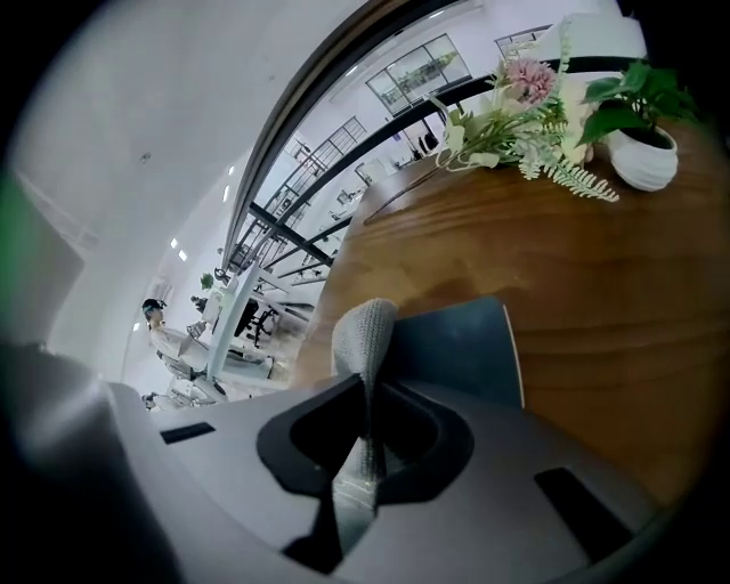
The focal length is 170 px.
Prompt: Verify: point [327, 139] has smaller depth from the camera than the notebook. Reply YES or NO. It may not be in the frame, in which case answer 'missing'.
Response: NO

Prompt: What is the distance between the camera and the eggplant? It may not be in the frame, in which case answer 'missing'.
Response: missing

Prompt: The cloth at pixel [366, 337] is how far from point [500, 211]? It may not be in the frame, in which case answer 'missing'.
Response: Around 15 cm, point to point.

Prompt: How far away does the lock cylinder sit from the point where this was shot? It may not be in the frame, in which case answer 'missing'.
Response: missing

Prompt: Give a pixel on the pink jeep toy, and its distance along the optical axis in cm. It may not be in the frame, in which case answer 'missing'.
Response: missing

